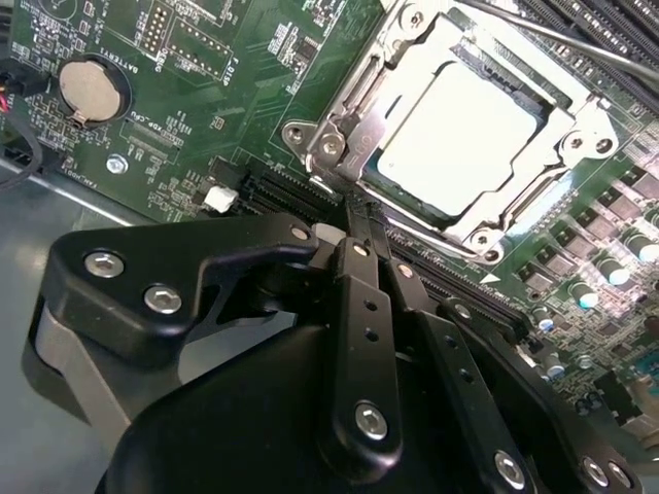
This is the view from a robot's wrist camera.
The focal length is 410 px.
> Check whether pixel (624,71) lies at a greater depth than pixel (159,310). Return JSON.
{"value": true}
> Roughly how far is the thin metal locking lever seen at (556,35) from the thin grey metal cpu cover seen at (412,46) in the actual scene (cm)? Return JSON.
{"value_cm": 4.5}
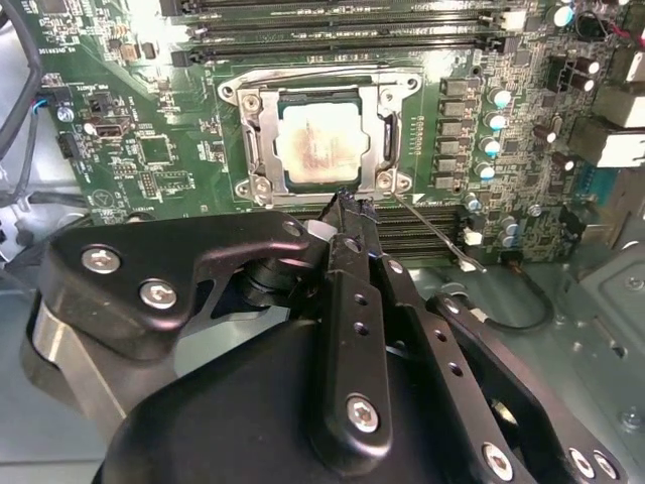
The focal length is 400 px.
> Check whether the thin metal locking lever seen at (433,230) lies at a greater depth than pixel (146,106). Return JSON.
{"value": true}
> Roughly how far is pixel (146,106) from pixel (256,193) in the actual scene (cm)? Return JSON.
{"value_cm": 7.3}
